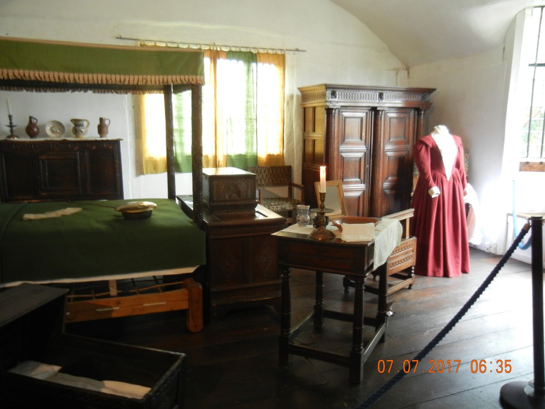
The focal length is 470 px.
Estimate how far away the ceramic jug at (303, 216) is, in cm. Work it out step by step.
Endpoints: (303, 204), (303, 226)
Physical span ≈ 13.7 cm
Span in the image = 226 − 204 = 22 px
Distance from the camera = focal length × physical span / span in the image = 470 × 13.7 / 22 = 292.7 cm
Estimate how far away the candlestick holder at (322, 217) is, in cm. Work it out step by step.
Endpoints: (325, 192), (313, 239)
Physical span ≈ 28.0 cm
Span in the image = √((325 − 313)² + (239 − 192)²) = 49 px
Distance from the camera = focal length × physical span / span in the image = 470 × 28.0 / 49 = 268.6 cm
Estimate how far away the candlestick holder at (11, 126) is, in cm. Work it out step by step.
Endpoints: (11, 114), (11, 139)
Physical span ≈ 26.1 cm
Span in the image = 139 − 114 = 25 px
Distance from the camera = focal length × physical span / span in the image = 470 × 26.1 / 25 = 490.7 cm
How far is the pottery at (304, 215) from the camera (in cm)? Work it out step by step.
Endpoints: (302, 204), (302, 226)
Physical span ≈ 13.7 cm
Span in the image = 226 − 204 = 22 px
Distance from the camera = focal length × physical span / span in the image = 470 × 13.7 / 22 = 292.7 cm
